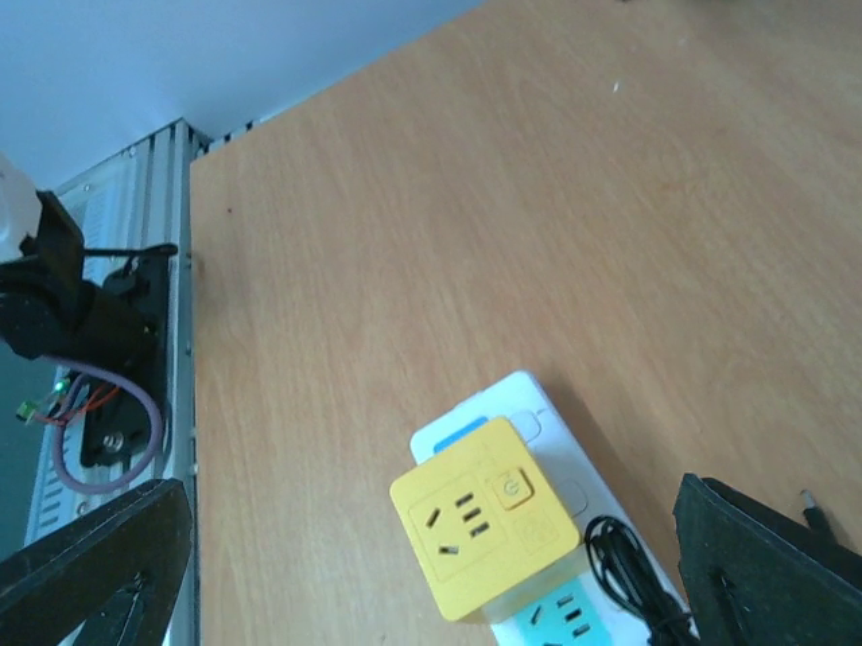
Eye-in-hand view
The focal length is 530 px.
Input: How far is the plug at column 492, row 534 from the fingertips, broken down into sideways, up-down and forward-back? Use a full sentence.
Output: Relative to the gripper's fingertips, the plug at column 492, row 534 is positioned 0.023 m right, 0.086 m down and 0.071 m forward.
